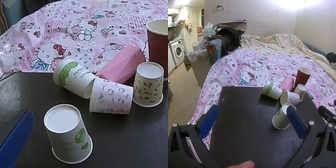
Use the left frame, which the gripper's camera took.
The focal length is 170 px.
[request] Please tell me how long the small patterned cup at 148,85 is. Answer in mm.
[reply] About 92 mm, I think.
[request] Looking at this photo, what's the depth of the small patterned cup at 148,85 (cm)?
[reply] 29.8 cm, roughly.
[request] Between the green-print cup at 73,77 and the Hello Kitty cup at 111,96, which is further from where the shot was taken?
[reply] My answer is the green-print cup.
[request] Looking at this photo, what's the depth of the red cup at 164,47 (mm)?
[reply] Depth: 324 mm.
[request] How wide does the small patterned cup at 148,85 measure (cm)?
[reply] That'd be about 5.8 cm.
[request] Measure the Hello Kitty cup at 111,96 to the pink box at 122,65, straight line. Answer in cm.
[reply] That's roughly 9.4 cm.
